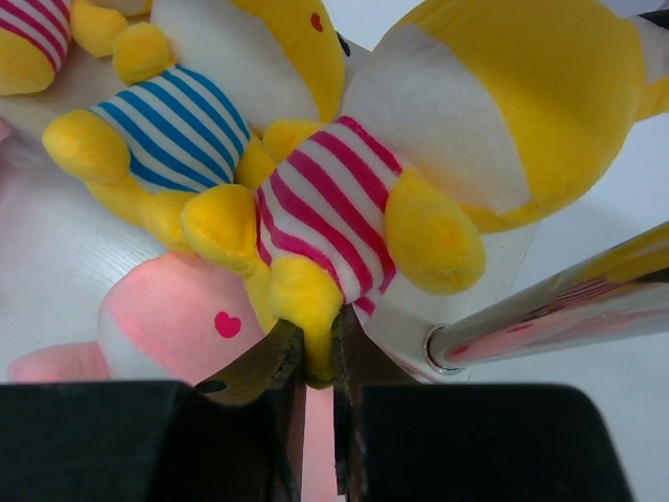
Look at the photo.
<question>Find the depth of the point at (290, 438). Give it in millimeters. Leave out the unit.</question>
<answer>66</answer>
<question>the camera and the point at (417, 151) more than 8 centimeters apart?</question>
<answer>yes</answer>
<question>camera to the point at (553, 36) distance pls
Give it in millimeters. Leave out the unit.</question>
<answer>114</answer>
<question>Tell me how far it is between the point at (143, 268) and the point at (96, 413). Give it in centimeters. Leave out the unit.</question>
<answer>20.7</answer>
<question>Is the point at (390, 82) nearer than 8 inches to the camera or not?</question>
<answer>yes</answer>
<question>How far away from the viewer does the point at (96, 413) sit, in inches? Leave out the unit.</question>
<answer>1.3</answer>
